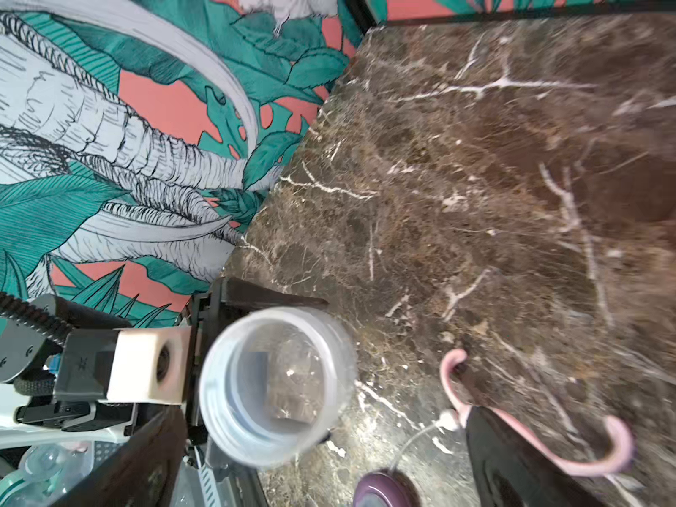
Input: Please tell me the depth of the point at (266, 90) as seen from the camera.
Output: roughly 60.7cm
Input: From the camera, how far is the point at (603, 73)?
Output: roughly 32.5cm
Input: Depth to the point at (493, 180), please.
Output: roughly 35.5cm
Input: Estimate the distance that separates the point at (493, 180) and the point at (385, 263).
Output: roughly 15.9cm
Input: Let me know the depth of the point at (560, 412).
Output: roughly 25.3cm
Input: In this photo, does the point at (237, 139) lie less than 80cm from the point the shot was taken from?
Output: yes
